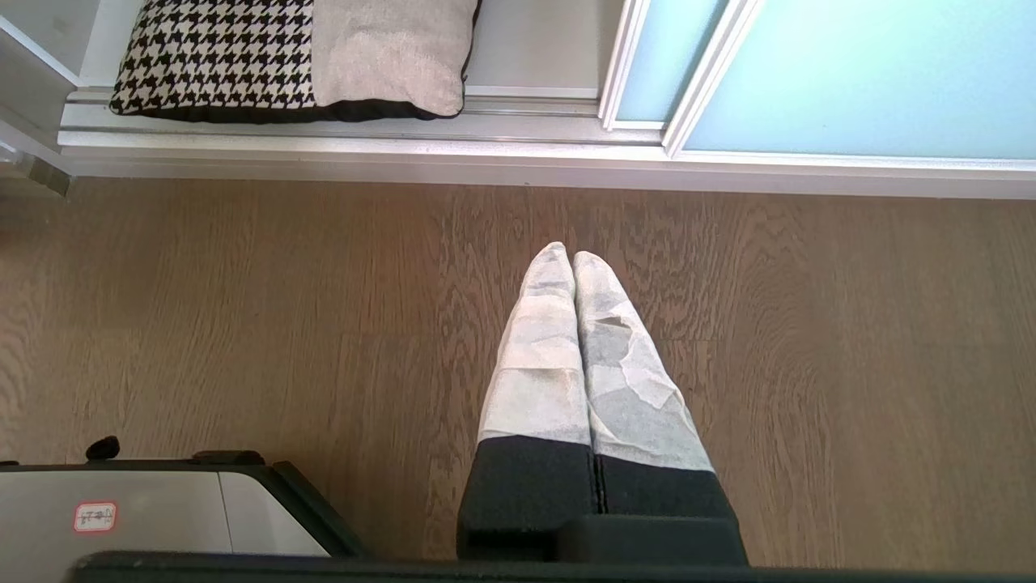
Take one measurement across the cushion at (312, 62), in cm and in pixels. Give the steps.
Real span ≈ 42.7 cm
Opposite edges: (120, 62), (468, 62)
Span in the image = 468 − 120 = 348 px
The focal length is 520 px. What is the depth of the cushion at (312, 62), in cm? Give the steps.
Depth = focal length × real span ÷ span in the image = 520 × 42.7 ÷ 348 = 63.8 cm
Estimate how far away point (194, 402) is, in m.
0.708
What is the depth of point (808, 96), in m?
0.596
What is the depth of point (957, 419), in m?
0.734
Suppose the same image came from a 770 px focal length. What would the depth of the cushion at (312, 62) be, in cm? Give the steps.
Depth = focal length × real span ÷ span in the image = 770 × 42.7 ÷ 348 = 94.5 cm
